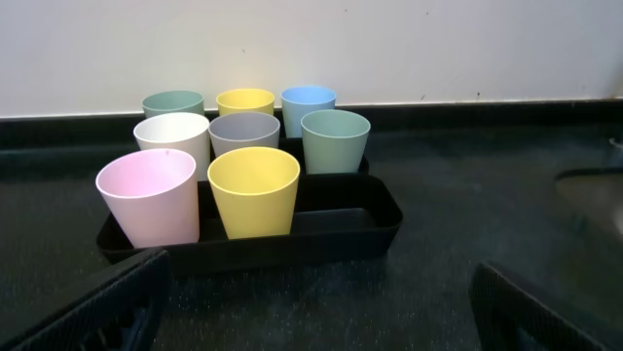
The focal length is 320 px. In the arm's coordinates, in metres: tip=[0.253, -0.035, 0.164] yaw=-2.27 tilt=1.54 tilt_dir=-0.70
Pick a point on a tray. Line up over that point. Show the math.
Tray: pixel (340, 219)
Spot straight below the gripper: below the image
Error right in the image ~ 0.029 m
Error up in the image ~ 0.213 m
Image right, in the arm's axes = (cos(yaw), sin(yaw)) = (cos(-2.27), sin(-2.27)) = (-0.644, -0.765)
Image up, in the arm's axes = (-sin(yaw), cos(yaw)) = (0.765, -0.644)
Move = error right * image right + error up * image up = 0.029 * (-0.644, -0.765) + 0.213 * (0.765, -0.644) = (0.144, -0.159) m
Target = tip + move = (0.253, -0.035) + (0.144, -0.159) = (0.397, -0.194) m
Length of the move = sqrt(0.144**2 + (-0.159)**2) = 0.215 m
Lined up before the move (within 0.02 m)? 0.215 >= 0.02, so no
